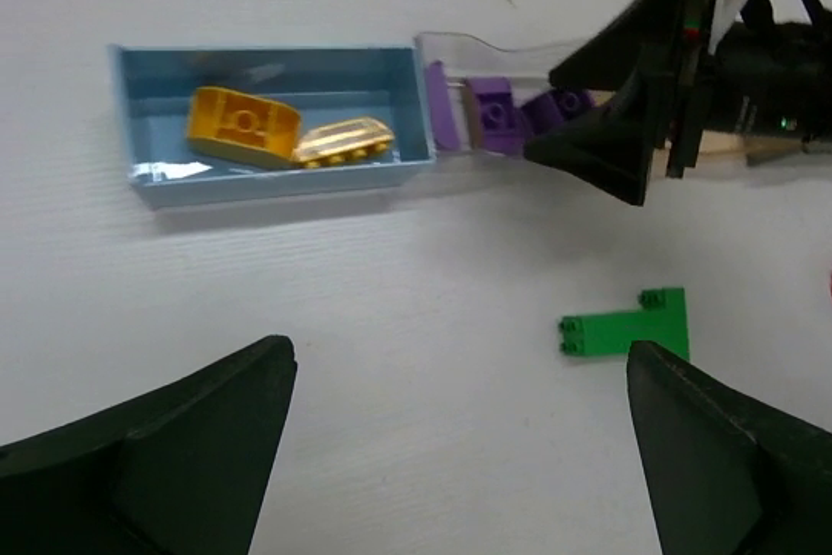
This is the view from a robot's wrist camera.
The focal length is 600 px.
Please tell me how long the yellow lego at x=236, y=126 is.
A) 0.04m B) 0.02m C) 0.03m D) 0.06m
=> D)
Can I get the width of the yellow lego at x=236, y=126?
A) 0.04m B) 0.08m
=> A)
Not the pixel distance, the real one: how far is the yellow lego at x=236, y=126 from the blue container at x=334, y=86?
A) 0.75m B) 0.08m C) 0.17m D) 0.35m
=> B)
camera to the yellow lego at x=236, y=126 distance pls
A) 0.36m B) 0.65m
=> A)
